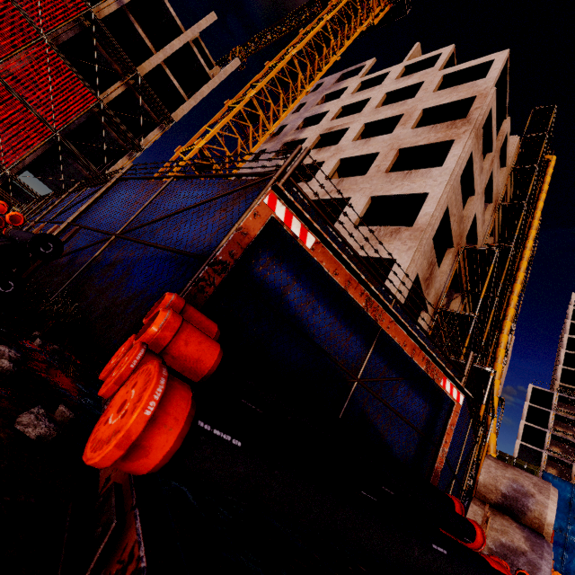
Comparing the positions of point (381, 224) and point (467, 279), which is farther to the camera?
point (467, 279)

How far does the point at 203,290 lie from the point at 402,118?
69.1ft

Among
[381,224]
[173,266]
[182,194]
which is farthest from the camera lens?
[381,224]

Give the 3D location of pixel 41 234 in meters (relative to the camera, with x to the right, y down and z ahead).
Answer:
(-1.91, -0.41, 2.24)

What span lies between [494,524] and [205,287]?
7.35m

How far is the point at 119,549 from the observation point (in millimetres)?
595

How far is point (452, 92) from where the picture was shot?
17.3 m

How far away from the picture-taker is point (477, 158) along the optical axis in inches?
605

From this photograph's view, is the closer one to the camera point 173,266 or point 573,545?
point 173,266

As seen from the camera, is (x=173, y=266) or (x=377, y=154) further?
(x=377, y=154)

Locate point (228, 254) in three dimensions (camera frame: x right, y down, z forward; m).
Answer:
(-0.44, -0.24, 2.13)

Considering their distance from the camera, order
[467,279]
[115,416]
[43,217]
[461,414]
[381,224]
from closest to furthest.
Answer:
[115,416] → [461,414] → [43,217] → [381,224] → [467,279]

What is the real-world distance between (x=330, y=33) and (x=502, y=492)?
28.0 meters

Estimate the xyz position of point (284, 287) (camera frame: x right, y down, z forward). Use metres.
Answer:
(-0.03, 0.00, 2.76)

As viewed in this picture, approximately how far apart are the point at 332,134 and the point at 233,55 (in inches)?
1729

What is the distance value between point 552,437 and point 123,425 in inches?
3212

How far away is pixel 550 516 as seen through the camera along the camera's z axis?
566 cm

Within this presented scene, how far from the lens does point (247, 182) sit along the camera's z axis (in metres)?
3.12

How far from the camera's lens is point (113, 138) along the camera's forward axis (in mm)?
24031

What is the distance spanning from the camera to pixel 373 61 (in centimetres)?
2794

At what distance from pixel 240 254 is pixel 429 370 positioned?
268cm

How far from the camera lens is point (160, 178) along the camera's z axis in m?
4.20

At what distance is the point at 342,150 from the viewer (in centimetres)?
1950
